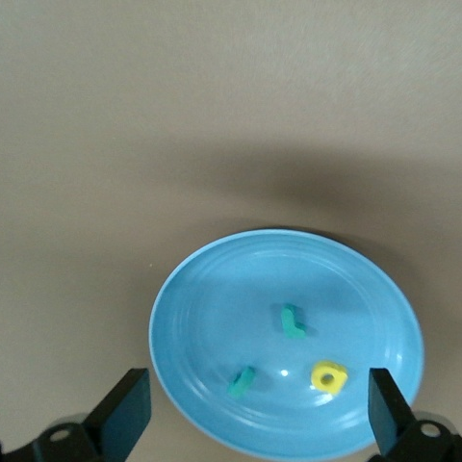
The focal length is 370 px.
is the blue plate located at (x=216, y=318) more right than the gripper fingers no
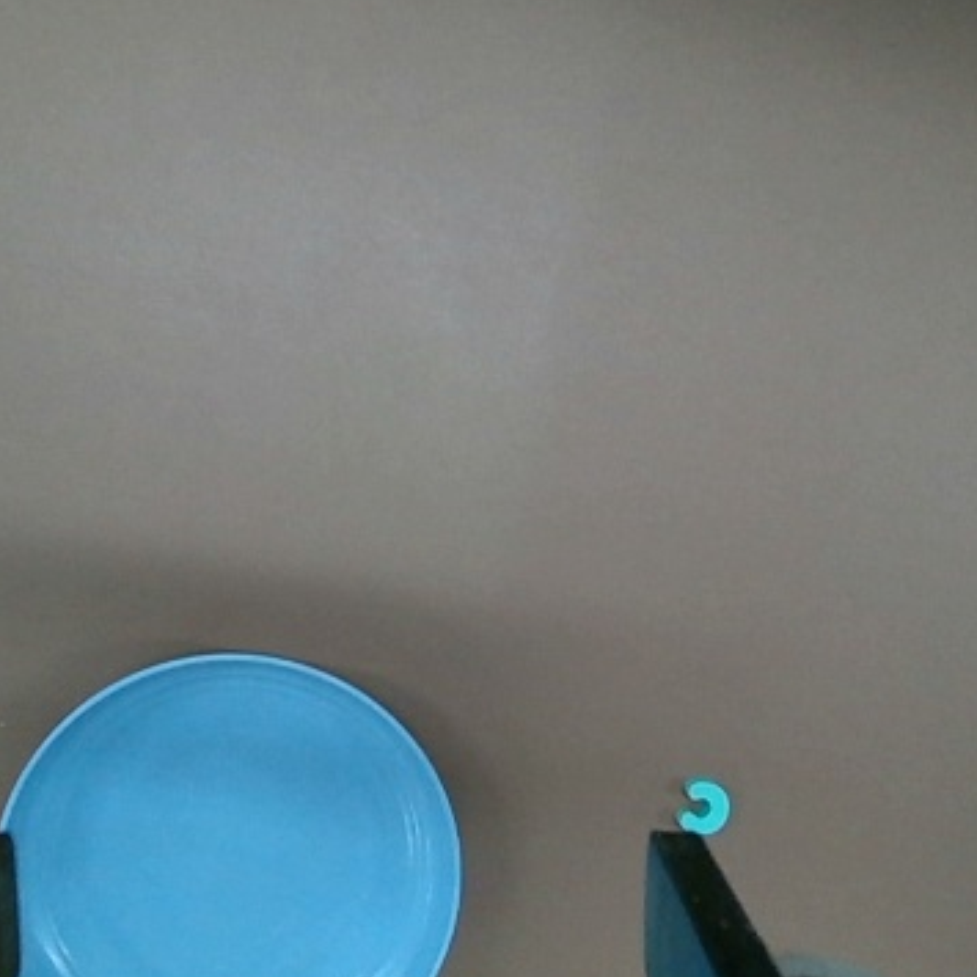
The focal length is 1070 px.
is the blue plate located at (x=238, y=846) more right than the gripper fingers no
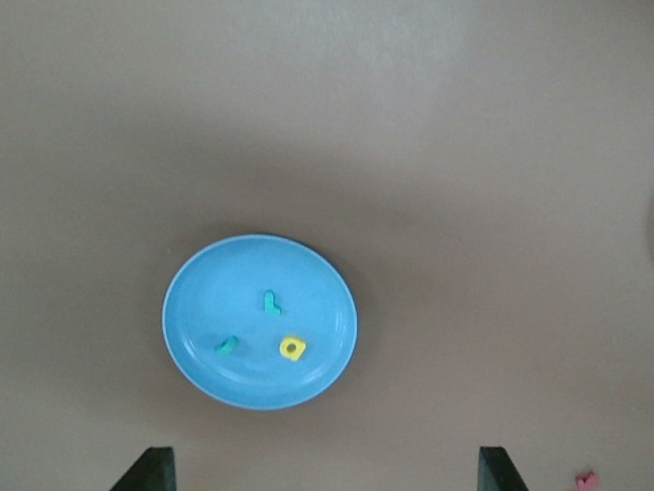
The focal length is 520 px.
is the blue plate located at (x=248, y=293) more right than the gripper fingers no
